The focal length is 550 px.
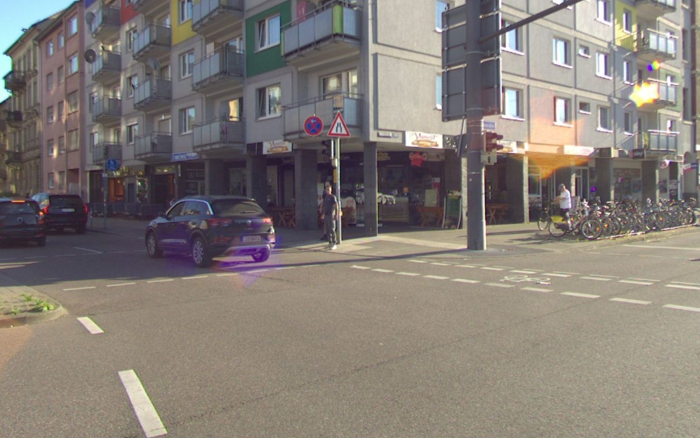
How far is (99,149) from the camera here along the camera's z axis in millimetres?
37714

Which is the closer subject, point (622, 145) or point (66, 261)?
point (66, 261)

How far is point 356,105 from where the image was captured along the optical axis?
18.0 meters

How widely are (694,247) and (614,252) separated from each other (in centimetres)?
316

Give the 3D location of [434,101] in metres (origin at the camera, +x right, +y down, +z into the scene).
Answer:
(3.07, -4.16, 20.05)

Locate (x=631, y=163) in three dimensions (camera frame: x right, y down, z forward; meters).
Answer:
(17.97, -3.46, 35.91)

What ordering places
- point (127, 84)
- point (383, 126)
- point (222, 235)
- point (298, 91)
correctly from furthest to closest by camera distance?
1. point (127, 84)
2. point (298, 91)
3. point (383, 126)
4. point (222, 235)

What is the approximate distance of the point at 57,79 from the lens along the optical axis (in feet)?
150

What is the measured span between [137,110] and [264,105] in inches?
455

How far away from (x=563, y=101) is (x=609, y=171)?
5.99 metres

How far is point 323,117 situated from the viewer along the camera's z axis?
18141mm

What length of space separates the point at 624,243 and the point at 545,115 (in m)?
9.49

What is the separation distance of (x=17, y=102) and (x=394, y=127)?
178 feet

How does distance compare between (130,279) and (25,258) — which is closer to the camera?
(130,279)

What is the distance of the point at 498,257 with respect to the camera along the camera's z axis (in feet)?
47.0

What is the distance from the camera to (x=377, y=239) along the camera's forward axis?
1842 cm

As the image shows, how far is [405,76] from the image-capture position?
62.1 ft

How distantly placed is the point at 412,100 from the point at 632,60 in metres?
19.2

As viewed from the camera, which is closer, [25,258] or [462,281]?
[462,281]

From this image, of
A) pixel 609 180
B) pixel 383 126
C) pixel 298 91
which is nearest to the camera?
pixel 383 126

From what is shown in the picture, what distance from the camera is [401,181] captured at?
98.2 feet

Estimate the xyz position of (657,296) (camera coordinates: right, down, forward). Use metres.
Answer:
(4.43, 1.08, 8.23)

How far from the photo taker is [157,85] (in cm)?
2842
